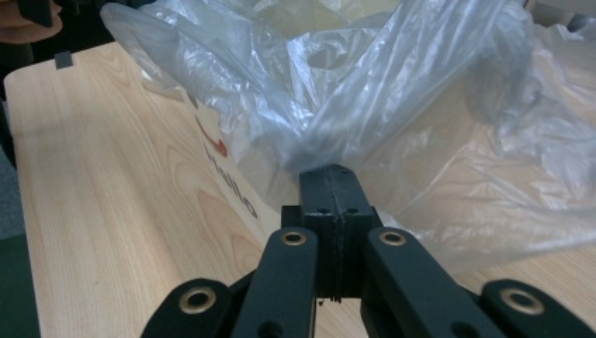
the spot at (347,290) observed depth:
0.08 meters
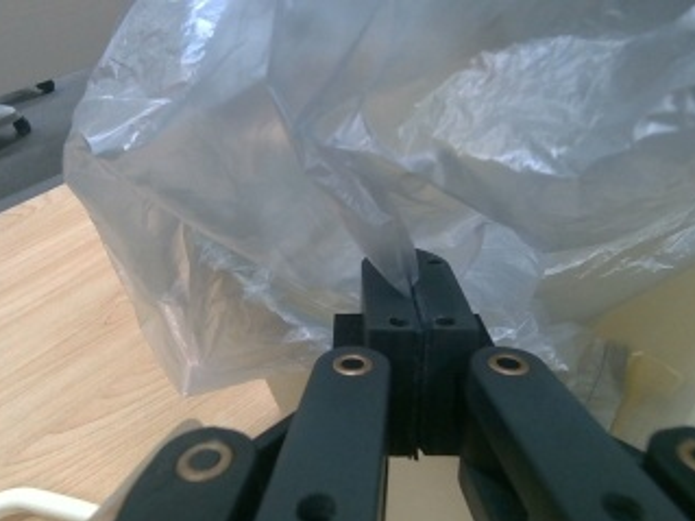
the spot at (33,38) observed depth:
1.20 meters
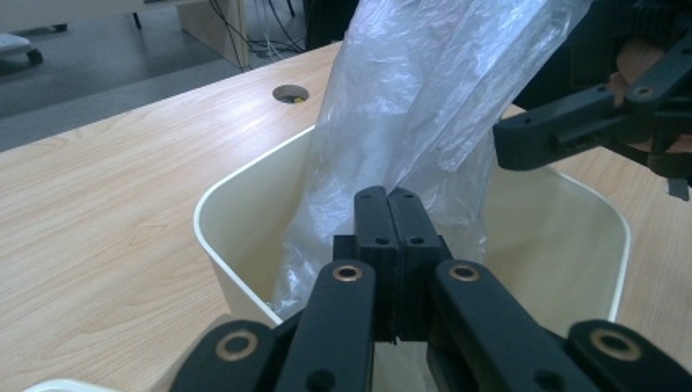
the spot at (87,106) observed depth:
1.33 meters
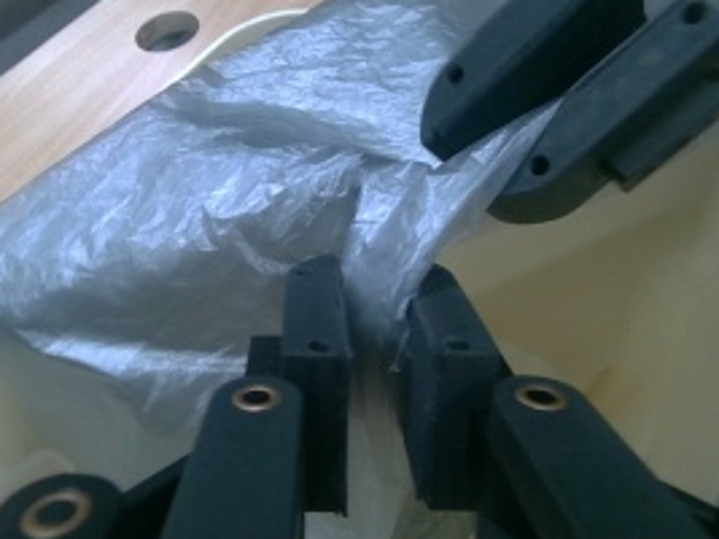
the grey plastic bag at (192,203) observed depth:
0.10 meters
